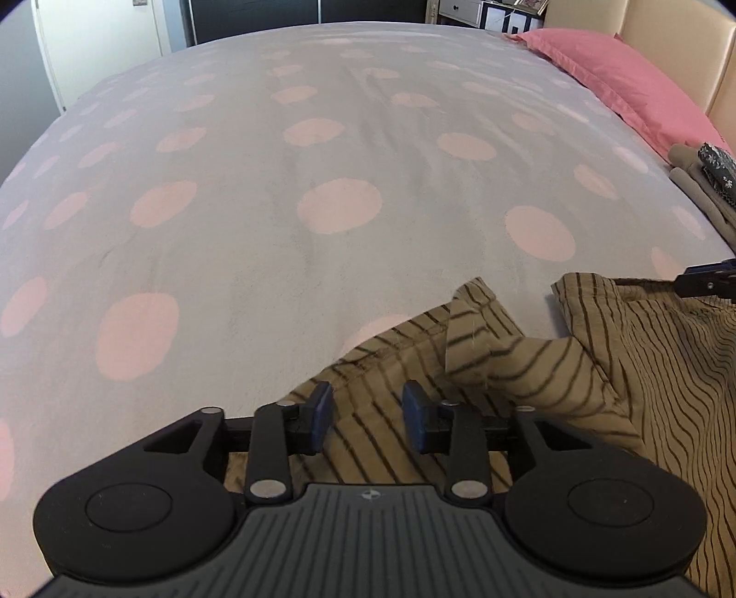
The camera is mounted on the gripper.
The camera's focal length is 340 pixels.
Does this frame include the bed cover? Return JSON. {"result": true}
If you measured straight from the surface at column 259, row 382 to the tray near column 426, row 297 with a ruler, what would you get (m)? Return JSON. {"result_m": null}
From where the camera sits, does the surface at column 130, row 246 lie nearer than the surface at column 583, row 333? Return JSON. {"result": false}
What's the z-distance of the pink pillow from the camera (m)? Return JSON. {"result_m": 0.531}
